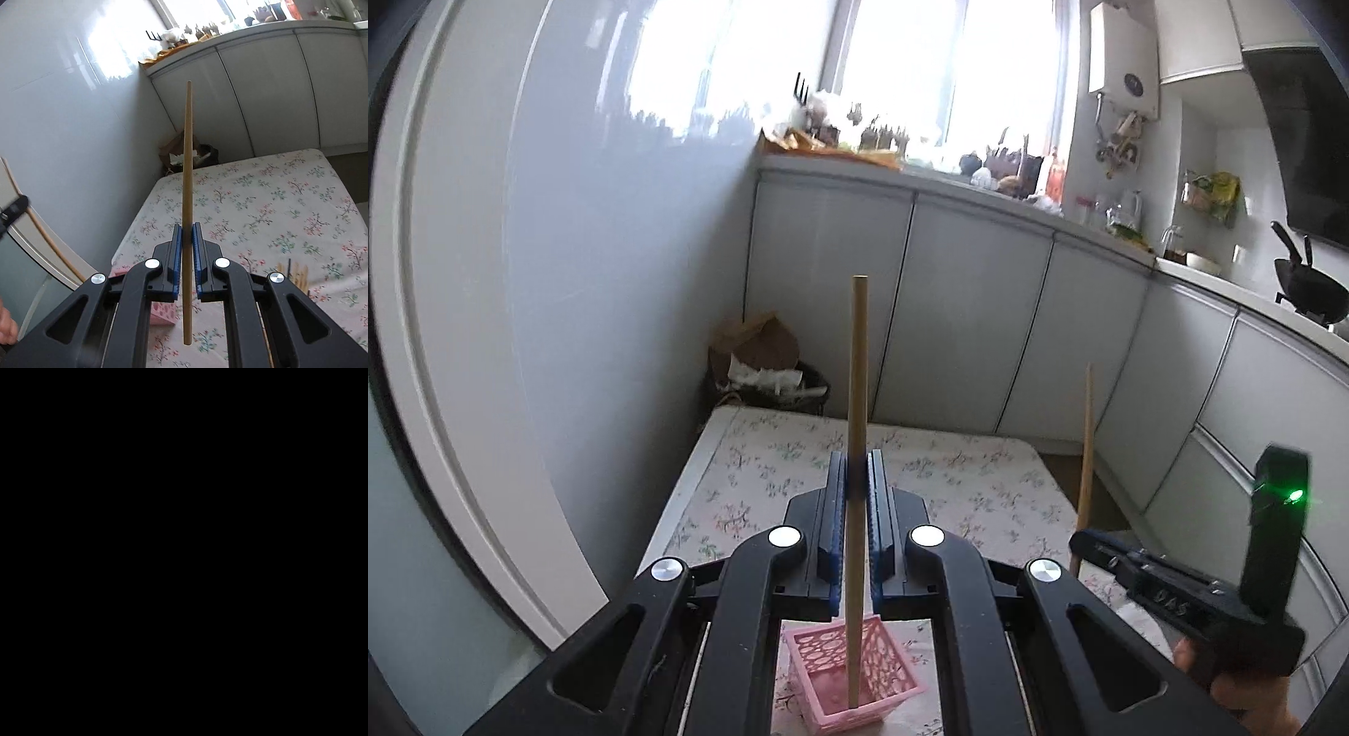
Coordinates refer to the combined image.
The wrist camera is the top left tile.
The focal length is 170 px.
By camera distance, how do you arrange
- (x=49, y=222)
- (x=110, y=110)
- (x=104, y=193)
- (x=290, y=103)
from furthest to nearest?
(x=290, y=103)
(x=110, y=110)
(x=104, y=193)
(x=49, y=222)

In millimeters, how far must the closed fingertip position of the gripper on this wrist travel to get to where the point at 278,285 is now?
81

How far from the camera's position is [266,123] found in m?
0.78

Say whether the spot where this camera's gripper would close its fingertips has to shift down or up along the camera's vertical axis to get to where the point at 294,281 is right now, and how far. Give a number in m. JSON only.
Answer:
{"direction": "down", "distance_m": 0.114}

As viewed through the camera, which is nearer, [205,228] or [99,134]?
[205,228]

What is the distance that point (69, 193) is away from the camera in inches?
17.67

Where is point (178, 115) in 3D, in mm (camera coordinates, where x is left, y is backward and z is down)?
(34, -933, -389)

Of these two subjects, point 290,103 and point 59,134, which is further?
point 290,103

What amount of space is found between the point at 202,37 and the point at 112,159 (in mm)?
936

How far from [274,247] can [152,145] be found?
0.69 meters

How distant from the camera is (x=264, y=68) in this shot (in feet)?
2.00

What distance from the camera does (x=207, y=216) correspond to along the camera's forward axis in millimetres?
413

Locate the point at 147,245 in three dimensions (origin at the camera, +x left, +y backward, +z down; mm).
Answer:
(91, -411, 152)

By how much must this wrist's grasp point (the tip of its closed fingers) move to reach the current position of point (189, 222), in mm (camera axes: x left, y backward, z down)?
(0, 12, -13)

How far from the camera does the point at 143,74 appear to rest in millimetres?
798

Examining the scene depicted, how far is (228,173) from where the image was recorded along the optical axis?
50.4 cm

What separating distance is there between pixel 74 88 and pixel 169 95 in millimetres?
533

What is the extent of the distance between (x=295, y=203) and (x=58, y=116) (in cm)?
69.6

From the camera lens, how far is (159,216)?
0.48 m

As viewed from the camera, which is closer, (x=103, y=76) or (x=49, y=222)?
(x=49, y=222)

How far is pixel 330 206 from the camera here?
26.2cm

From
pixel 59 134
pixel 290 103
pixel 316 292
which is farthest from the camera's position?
pixel 290 103

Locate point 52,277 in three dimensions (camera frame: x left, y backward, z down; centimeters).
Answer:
(29.0, -26.0, 20.2)

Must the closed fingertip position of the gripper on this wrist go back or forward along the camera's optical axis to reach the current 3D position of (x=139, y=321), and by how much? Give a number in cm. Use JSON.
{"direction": "back", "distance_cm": 8.5}

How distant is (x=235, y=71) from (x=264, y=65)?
144 millimetres

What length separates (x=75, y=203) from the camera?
46.1cm

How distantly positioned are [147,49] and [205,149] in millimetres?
755
